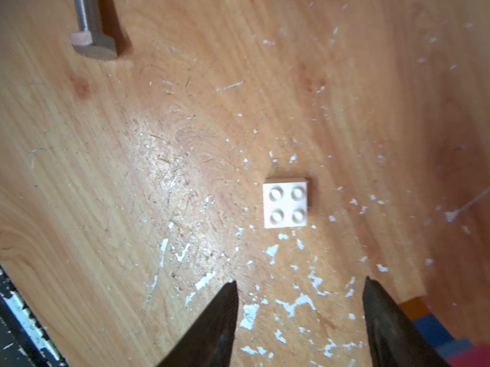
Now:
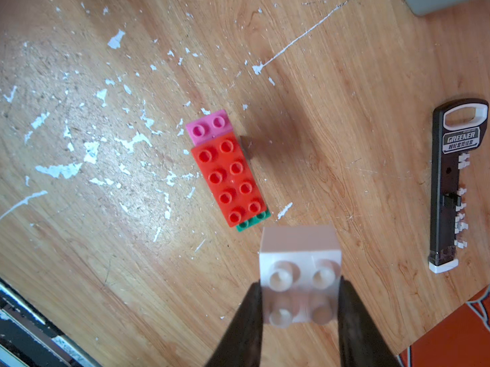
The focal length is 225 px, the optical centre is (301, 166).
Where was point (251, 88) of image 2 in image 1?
[439, 238]
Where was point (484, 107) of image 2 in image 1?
out of view
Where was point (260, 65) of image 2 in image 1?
[455, 211]
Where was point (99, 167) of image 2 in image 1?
[253, 333]
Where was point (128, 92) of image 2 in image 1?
[300, 248]
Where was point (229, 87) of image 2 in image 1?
[414, 238]
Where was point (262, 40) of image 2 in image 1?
[461, 181]
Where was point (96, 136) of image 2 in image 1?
[257, 297]
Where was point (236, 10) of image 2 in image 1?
[437, 148]
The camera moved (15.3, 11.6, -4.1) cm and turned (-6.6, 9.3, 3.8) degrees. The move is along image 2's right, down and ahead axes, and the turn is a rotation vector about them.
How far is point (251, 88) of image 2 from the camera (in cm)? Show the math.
Same point in image 1: (439, 238)
Lens distortion: small, but non-square pixels can throw off triangulation
Depth by eye ≈ 26.7 cm
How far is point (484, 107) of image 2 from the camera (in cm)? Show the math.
Same point in image 1: out of view, so can't triangulate
Depth by eye ≈ 34.5 cm
